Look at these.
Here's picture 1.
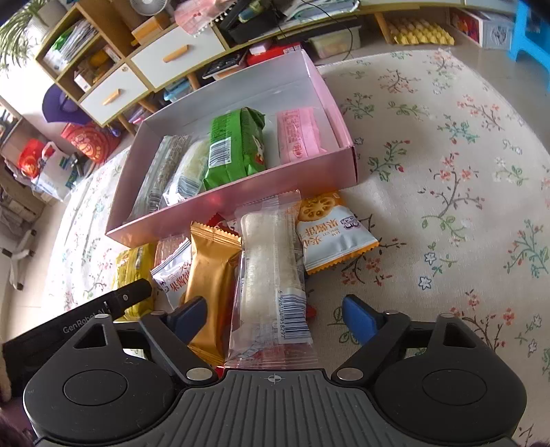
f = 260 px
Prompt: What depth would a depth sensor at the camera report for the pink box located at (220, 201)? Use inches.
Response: 7.8 inches

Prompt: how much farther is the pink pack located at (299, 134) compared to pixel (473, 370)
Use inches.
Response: 6.3 inches

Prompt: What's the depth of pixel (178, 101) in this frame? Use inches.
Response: 11.6 inches

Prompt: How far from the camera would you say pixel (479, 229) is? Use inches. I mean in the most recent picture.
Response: 5.6 inches

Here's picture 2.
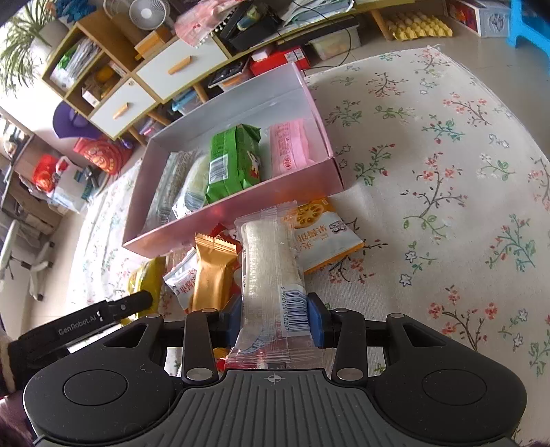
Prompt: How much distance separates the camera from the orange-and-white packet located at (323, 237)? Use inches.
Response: 7.3 inches

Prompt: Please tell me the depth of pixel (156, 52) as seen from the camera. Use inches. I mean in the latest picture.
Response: 28.7 inches

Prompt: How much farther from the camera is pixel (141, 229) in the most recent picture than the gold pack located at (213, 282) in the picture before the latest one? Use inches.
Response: 5.0 inches

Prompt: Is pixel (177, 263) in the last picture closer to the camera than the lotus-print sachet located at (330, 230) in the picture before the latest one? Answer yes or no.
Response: no

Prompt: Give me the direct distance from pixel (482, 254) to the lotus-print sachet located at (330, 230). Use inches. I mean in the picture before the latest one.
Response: 4.4 inches

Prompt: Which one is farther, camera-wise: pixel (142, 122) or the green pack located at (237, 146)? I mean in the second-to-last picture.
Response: pixel (142, 122)

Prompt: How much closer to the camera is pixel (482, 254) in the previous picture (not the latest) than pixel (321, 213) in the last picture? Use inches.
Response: 2.6 inches

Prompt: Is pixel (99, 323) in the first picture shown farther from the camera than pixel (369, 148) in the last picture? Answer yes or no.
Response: no

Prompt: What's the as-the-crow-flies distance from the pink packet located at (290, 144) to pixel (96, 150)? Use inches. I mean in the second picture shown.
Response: 57.4 inches

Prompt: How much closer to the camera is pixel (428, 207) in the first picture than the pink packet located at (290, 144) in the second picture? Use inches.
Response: 2.5 inches

